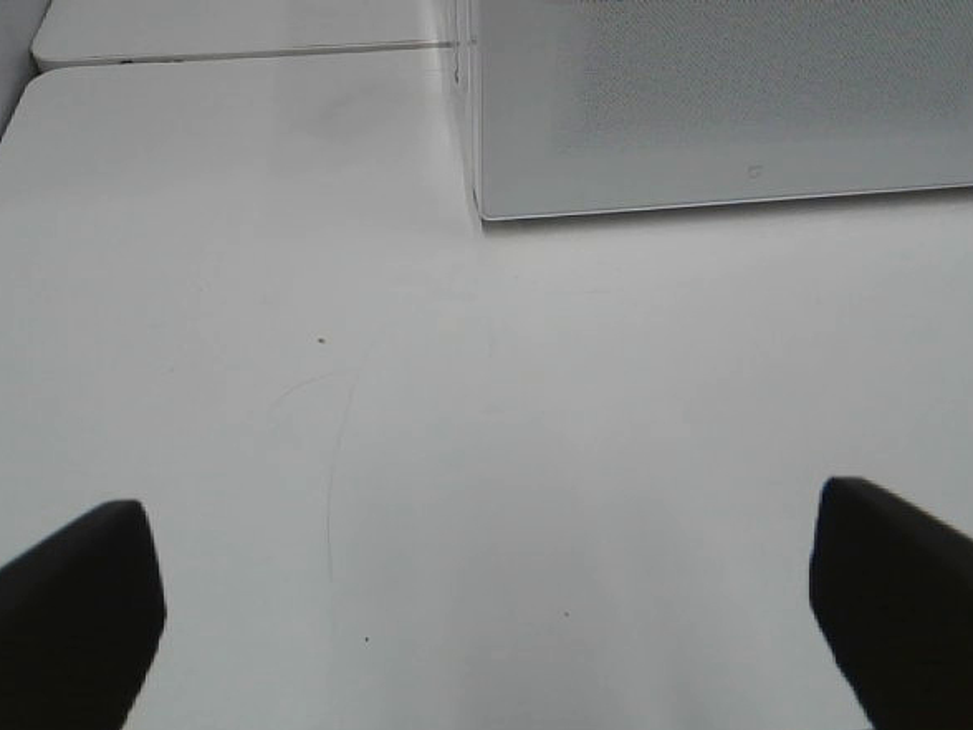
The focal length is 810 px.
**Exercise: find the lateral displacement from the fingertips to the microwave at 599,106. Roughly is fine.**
Probably 7 cm to the right.

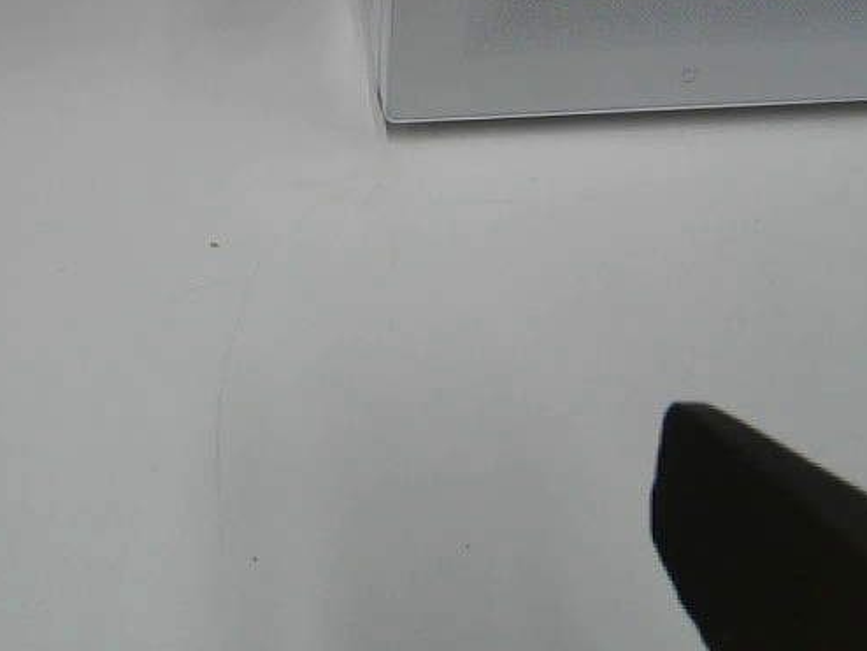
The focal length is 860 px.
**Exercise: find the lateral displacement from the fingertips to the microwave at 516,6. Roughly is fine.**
Probably 12 cm to the right.

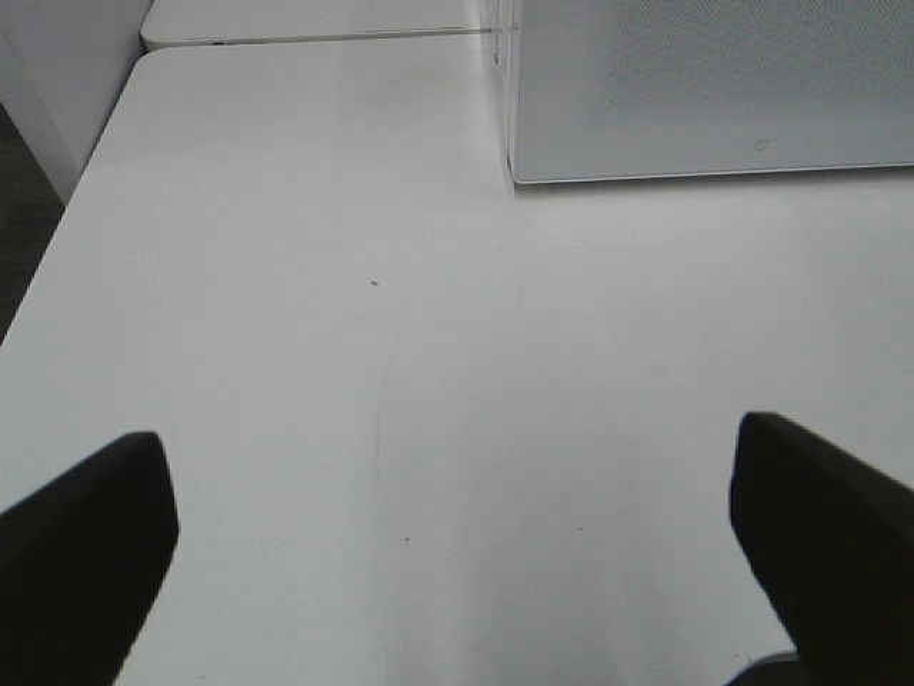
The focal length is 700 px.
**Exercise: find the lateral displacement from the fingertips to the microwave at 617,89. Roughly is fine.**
Probably 12 cm to the right.

